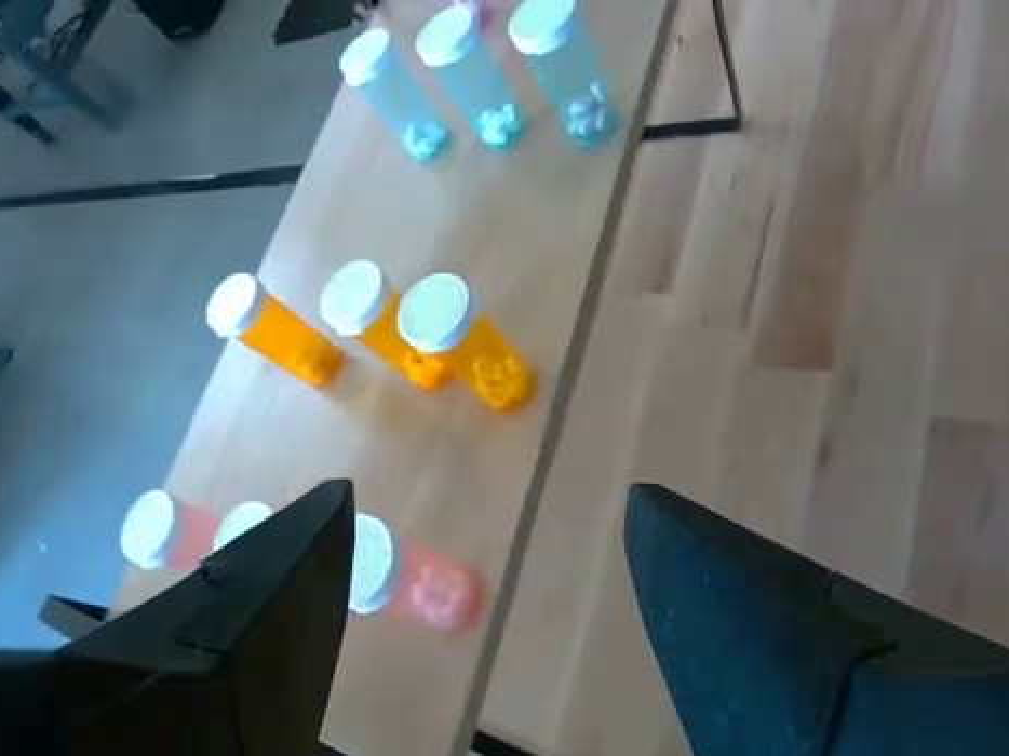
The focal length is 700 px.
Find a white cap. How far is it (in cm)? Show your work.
Pixel: (437, 314)
Edges: (407, 342), (465, 284)
Apparent size = √((465 - 407)² + (342 - 284)²) = 82 px
Real size ≈ 2.6 cm
Depth = focal length × real size / apparent size = 700 × 2.6 / 82 = 22.2 cm
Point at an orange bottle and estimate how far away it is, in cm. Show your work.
Pixel: (249, 316)
Edges: (216, 289), (325, 381)
Apparent size = √((325 - 216)² + (381 - 289)²) = 143 px
Real size ≈ 6.3 cm
Depth = focal length × real size / apparent size = 700 × 6.3 / 143 = 30.8 cm
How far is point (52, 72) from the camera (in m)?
2.956
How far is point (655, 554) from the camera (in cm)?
9.5
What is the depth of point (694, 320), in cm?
40.9
